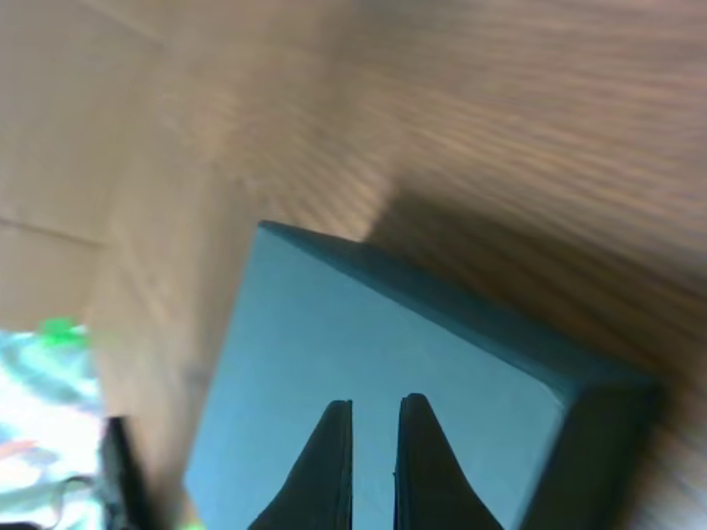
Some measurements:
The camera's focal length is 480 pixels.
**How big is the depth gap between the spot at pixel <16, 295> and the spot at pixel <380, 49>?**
486 mm

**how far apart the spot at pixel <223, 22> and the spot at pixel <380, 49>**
348 mm

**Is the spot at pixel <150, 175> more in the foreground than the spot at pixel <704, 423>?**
no

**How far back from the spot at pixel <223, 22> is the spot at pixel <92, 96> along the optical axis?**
178 mm

